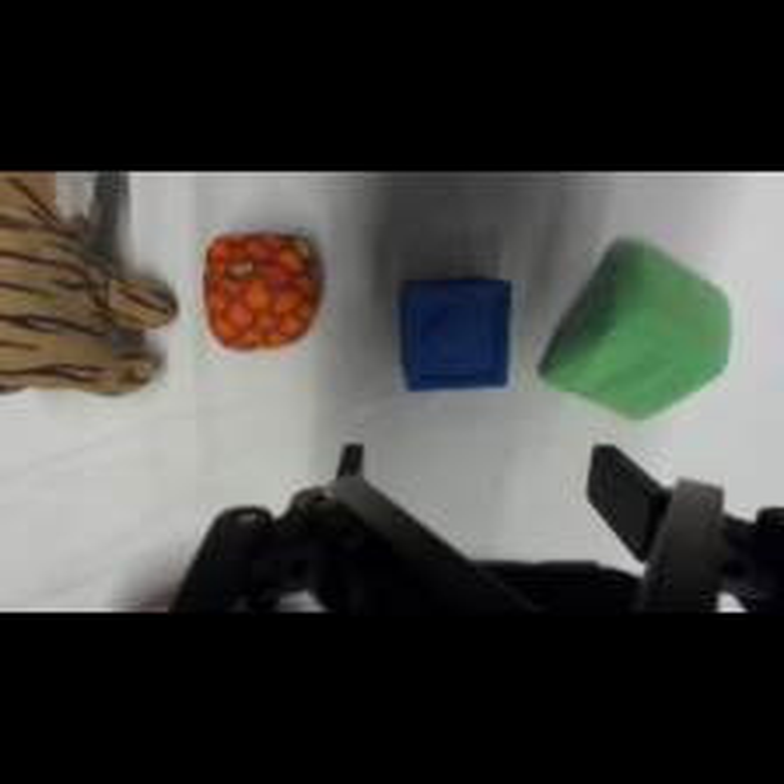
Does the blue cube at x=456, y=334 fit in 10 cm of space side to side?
Yes.
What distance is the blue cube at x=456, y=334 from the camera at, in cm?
Roughly 22 cm from the viewpoint.
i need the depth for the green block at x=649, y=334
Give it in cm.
The green block at x=649, y=334 sits about 23 cm away.
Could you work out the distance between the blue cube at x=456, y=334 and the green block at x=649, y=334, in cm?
Just about 11 cm.
